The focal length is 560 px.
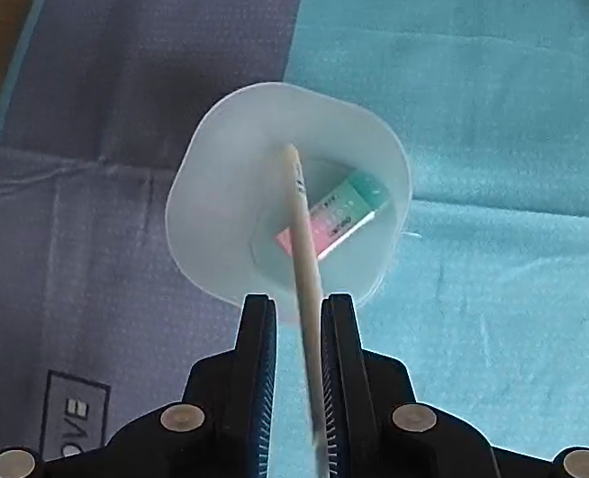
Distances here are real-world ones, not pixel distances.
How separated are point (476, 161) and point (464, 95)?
3.3 cm

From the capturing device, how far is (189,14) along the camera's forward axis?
0.28 meters

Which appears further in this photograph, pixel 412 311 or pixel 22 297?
pixel 22 297

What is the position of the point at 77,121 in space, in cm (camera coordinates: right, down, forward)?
(-12.1, -6.3, 28.7)

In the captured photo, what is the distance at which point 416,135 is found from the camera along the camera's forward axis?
0.825 ft

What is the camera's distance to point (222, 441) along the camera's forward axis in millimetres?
80

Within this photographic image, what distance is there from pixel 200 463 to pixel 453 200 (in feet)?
0.64

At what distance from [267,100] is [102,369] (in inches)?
6.93

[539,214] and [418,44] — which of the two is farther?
[418,44]

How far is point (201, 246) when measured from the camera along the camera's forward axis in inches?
6.61

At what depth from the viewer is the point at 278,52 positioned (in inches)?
10.63

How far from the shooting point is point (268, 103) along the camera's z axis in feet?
0.54

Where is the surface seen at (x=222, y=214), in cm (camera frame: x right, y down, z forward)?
(-2.2, -0.7, 16.8)

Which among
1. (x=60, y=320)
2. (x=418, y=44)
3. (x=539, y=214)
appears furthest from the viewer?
(x=60, y=320)

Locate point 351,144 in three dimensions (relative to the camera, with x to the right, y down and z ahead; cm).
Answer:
(1.7, -2.7, 15.9)

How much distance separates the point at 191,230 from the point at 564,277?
0.17 m

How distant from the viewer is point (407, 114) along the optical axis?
253 millimetres

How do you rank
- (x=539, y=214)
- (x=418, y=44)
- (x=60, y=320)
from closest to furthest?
(x=539, y=214) → (x=418, y=44) → (x=60, y=320)

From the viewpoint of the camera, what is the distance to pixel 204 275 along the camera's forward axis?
0.547 ft

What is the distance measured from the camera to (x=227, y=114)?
0.17 m

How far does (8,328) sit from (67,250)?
2.36 inches

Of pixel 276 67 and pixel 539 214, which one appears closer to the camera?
pixel 539 214

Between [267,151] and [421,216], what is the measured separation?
106 mm
